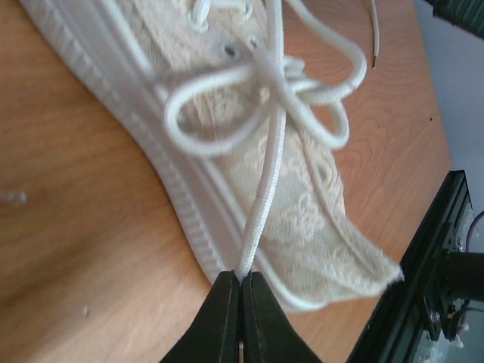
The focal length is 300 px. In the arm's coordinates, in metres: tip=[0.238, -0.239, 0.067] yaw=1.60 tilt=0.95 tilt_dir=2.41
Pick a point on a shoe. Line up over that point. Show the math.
Shoe: pixel (195, 76)
Where the gripper would land: (155, 275)
Gap right in the image ≈ -0.018 m (measured parallel to the ground, though from here the point appears right of the landing spot)
Gap up in the image ≈ 0.071 m
Image right, in the arm's axes = (cos(yaw), sin(yaw)) = (cos(1.60), sin(1.60)) = (-0.029, 1.000)
Image up, in the arm's axes = (-sin(yaw), cos(yaw)) = (-1.000, -0.029)
Move = gap right × image right + gap up × image up = -0.018 × (-0.029, 1.000) + 0.071 × (-1.000, -0.029) = (-0.070, -0.020) m
Target = tip + move = (0.238, -0.239) + (-0.070, -0.020) = (0.168, -0.259) m
Length of the move = √((-0.070)² + (-0.020)²) = 0.073 m
Lined up before the move (within 0.02 m)? 0.073 ≥ 0.02, so no
